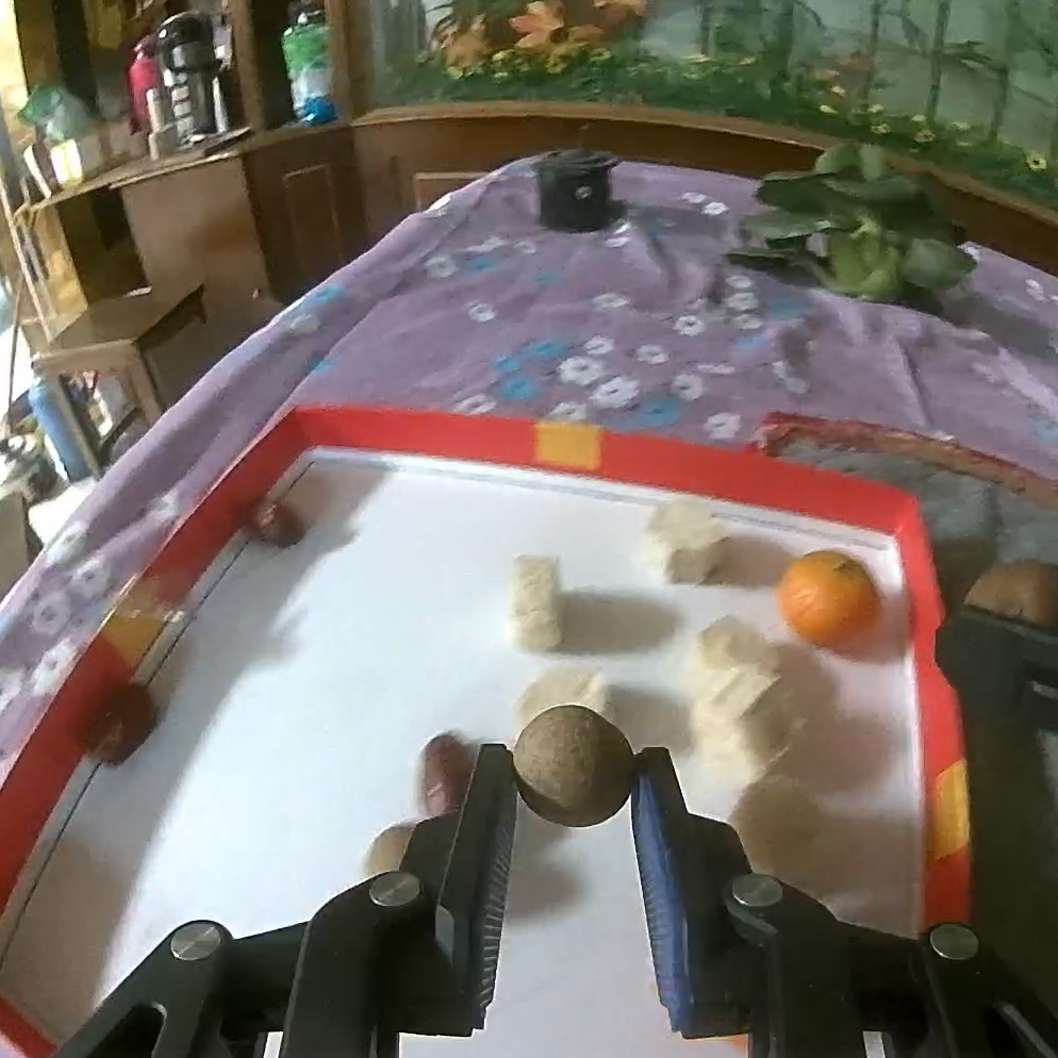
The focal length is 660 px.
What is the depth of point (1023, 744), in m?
0.186
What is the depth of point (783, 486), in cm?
23.4
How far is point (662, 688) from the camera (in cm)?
19.5
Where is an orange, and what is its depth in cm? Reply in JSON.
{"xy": [829, 597], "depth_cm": 19.0}
